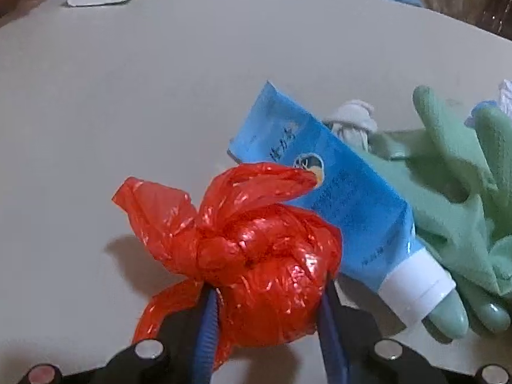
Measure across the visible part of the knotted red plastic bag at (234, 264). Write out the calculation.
Real span ≈ 5.8 cm
Opposite edges: (220, 174), (247, 347)
Span in pixels = √((247 − 220)² + (347 − 174)²) = 175 px
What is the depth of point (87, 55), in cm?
27.1
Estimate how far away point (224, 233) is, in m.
0.108
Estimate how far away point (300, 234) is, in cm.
11.5
